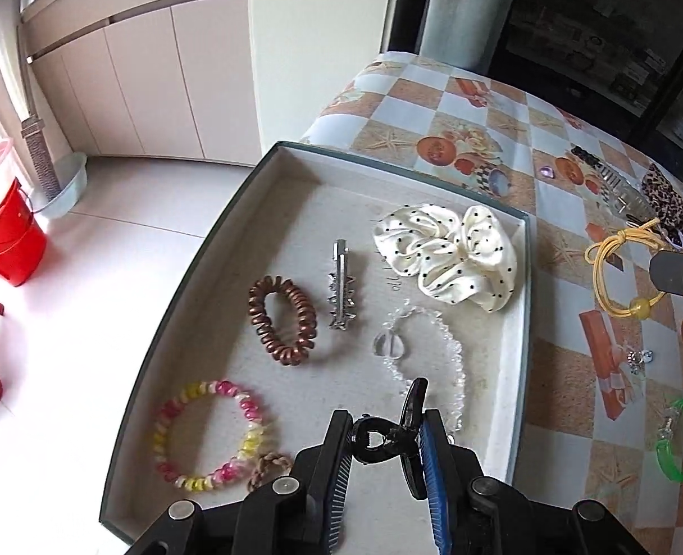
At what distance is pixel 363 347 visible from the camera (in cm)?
21.2

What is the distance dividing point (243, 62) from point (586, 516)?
0.95m

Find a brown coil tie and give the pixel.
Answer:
(282, 321)

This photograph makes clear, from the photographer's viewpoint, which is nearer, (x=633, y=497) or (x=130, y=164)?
(x=633, y=497)

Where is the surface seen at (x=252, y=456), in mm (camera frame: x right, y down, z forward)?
(-52, 96, 168)

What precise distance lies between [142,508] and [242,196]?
0.717 feet

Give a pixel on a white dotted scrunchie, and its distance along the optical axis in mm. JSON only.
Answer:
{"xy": [448, 254], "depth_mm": 209}

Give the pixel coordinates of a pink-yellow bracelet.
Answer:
(204, 436)

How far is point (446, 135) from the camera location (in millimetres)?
351

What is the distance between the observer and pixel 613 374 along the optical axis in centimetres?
20.9

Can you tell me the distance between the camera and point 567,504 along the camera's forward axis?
0.16 m

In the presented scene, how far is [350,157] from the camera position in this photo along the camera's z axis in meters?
0.26

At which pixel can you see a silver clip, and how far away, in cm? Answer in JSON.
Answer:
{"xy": [341, 285], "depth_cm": 22.6}

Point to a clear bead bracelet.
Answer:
[428, 352]

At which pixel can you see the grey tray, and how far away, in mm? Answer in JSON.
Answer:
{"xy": [518, 341], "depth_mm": 196}

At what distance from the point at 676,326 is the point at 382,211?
331 mm

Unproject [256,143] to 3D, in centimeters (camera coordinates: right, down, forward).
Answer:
(-25.4, -39.8, 95.0)

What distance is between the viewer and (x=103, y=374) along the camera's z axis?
76.4 cm

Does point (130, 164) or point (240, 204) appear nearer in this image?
point (240, 204)

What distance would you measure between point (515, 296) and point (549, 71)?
0.86 meters

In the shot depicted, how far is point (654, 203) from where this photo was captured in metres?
0.30

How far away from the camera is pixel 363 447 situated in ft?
0.36

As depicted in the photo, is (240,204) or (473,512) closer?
(473,512)
